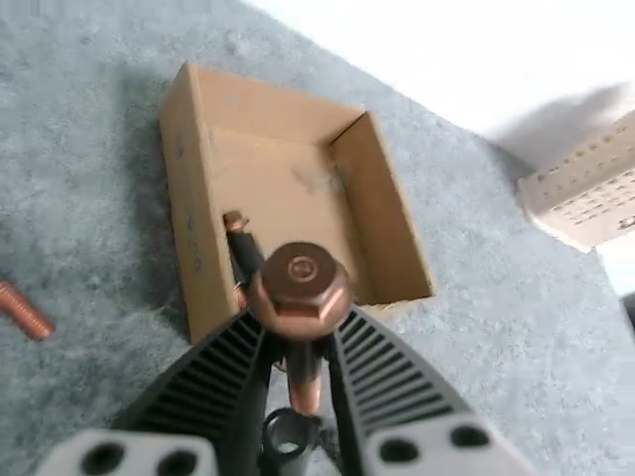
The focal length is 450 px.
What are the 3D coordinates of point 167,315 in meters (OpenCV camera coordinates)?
(-0.083, 0.042, 0.245)

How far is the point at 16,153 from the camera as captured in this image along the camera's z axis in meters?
0.236

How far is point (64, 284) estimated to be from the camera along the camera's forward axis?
0.222m

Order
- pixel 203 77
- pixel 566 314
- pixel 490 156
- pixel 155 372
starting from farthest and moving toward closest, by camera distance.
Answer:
pixel 490 156 > pixel 566 314 > pixel 203 77 > pixel 155 372

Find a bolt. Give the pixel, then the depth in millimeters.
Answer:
(300,281), 95 millimeters

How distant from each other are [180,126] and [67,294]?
111 millimetres

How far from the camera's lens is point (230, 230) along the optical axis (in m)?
0.273

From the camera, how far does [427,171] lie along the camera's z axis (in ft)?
1.572

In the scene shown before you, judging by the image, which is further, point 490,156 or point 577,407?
point 490,156

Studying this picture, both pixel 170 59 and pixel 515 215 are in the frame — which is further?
pixel 515 215

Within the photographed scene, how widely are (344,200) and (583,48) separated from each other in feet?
1.096

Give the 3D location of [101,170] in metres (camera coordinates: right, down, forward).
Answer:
(-0.125, -0.039, 0.260)

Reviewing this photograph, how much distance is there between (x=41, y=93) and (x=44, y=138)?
1.23 inches

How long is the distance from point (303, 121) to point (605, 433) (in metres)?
0.436

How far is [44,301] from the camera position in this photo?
213 millimetres

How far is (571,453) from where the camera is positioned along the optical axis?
40.7 cm

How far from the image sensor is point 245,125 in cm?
32.8

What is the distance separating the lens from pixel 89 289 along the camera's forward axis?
0.228 meters
